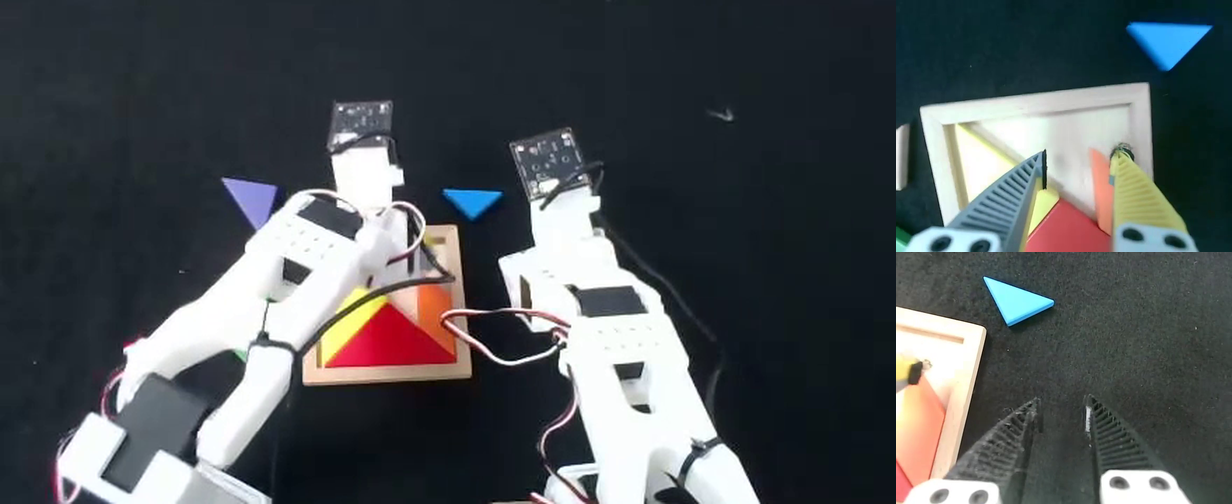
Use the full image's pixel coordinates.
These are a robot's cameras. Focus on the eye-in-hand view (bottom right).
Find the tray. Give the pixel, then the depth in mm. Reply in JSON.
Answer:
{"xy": [967, 373], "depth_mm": 151}

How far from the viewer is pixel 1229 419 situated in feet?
0.550

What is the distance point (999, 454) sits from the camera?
0.091m

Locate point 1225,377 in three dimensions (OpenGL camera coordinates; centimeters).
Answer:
(11.7, -0.2, -17.1)

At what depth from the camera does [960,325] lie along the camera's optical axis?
0.152 meters

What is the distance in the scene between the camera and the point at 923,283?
157mm

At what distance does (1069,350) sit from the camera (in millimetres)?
162

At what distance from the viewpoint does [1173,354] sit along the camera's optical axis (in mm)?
169

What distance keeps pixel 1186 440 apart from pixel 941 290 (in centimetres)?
19.3

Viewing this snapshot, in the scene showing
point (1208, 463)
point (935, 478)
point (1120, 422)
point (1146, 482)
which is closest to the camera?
point (1146, 482)

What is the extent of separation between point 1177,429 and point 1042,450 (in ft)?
0.302

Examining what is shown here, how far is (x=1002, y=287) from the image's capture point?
0.504 ft

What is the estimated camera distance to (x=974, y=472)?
0.083 metres

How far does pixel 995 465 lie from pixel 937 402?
0.082 meters

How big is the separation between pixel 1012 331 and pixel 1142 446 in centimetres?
10.8

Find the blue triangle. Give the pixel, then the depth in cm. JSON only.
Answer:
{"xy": [1018, 302], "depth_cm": 15.4}

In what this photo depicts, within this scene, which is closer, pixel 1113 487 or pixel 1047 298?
pixel 1113 487

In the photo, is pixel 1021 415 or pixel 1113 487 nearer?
pixel 1113 487

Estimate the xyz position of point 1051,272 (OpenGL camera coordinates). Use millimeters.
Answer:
(-7, 71, -167)
